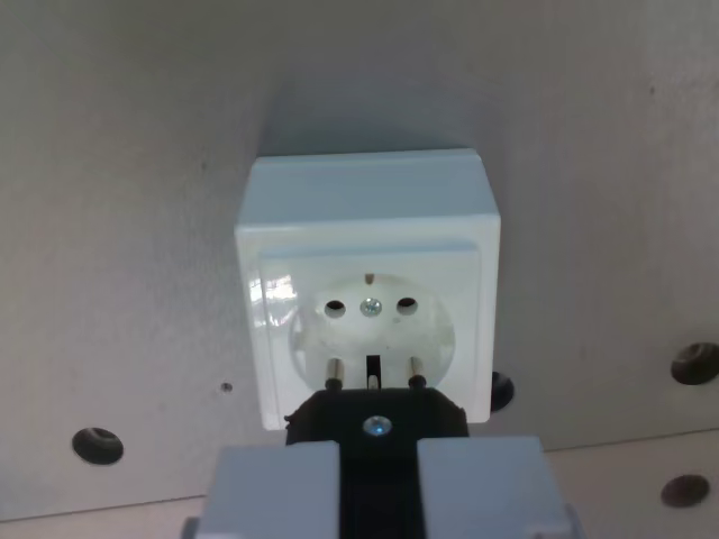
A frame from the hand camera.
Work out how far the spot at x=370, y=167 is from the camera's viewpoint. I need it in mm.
183mm
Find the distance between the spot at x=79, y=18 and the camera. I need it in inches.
7.0in
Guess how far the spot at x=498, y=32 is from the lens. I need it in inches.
7.0in
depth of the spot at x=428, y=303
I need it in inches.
6.8in
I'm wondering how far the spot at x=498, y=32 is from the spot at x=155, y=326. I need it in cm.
13.7cm
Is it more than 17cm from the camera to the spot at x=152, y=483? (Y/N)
Y
